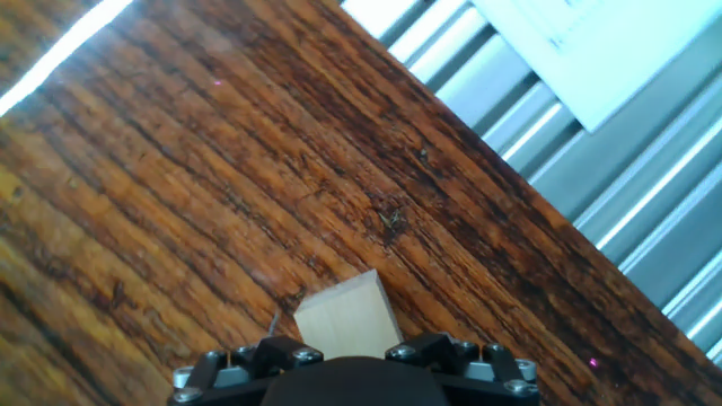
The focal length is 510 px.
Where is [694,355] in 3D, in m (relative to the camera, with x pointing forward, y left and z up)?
(0.318, -0.206, -0.098)

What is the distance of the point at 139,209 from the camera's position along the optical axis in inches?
12.25

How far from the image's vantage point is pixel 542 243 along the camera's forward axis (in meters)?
0.317

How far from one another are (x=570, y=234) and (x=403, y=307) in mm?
113

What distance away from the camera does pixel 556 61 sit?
0.321 metres

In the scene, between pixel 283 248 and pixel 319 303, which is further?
pixel 283 248

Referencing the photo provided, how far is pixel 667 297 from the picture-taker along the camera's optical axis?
320 millimetres

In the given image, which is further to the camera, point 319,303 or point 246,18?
point 246,18

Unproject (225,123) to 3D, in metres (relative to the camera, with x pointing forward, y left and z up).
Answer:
(0.314, 0.086, 0.046)

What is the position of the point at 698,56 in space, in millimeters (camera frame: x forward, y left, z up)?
(323, -212, 90)

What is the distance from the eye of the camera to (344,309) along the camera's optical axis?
268 millimetres

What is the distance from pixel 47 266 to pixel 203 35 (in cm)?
16.9

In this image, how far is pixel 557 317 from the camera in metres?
0.316

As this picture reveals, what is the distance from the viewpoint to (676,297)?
320mm

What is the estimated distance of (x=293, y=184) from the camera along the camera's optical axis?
0.314 m

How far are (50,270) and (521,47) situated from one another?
1.049ft

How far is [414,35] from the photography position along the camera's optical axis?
319 millimetres

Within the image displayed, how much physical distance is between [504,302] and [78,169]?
273 mm

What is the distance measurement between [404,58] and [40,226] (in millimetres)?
245

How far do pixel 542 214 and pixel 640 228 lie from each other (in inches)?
2.47

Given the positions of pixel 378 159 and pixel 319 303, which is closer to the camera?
pixel 319 303
